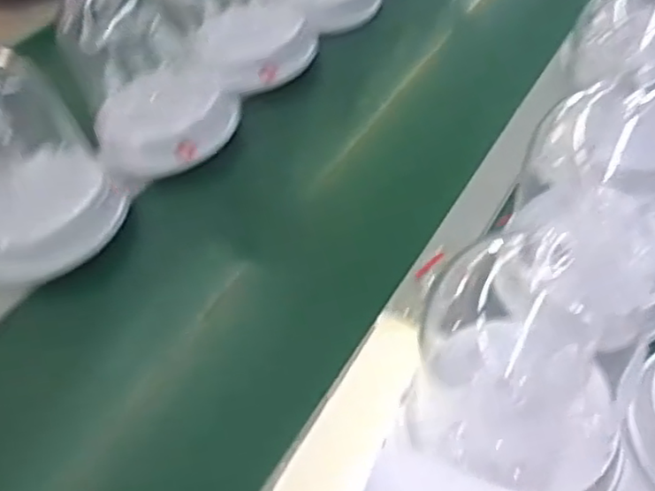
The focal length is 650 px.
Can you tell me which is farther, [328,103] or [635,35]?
[328,103]

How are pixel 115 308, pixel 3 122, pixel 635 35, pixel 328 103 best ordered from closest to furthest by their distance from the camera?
pixel 635 35 < pixel 3 122 < pixel 115 308 < pixel 328 103

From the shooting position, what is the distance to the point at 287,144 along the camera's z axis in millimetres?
831

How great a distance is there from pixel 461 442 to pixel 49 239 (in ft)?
1.487

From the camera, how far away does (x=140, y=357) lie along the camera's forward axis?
2.409ft

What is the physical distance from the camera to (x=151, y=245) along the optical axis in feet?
2.310

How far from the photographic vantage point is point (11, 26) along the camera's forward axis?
2.884ft

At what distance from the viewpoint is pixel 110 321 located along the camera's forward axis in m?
0.690

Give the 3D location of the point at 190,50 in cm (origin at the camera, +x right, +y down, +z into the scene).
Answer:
(-14.4, -20.6, 69.3)

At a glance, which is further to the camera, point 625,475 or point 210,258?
point 210,258

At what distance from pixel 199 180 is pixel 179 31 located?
15.8 cm

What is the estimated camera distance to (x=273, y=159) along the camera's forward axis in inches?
32.08

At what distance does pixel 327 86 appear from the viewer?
2.790 ft

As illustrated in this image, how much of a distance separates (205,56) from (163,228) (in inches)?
7.46

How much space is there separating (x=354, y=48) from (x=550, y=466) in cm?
63.2

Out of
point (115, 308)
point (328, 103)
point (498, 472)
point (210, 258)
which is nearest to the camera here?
point (498, 472)

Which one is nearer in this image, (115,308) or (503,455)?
(503,455)

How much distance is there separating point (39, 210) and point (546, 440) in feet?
1.654

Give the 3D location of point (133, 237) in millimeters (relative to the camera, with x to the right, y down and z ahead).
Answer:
(-201, -8, 685)

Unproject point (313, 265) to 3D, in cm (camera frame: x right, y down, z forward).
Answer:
(-2.0, 2.9, 94.9)

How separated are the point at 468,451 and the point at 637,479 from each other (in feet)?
0.425

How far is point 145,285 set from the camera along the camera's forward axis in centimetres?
71.5

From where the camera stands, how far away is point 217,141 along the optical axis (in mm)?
700
